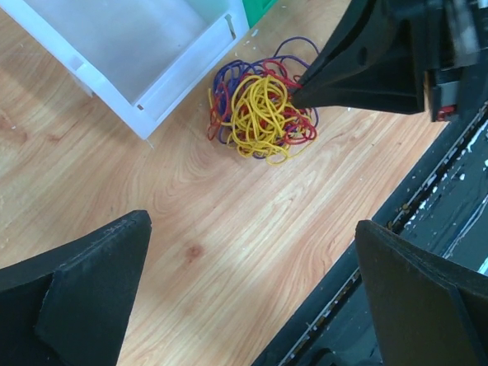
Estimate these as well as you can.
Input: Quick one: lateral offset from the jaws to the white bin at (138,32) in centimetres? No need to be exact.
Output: 9 to the left
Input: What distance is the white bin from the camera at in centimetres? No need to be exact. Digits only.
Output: 28
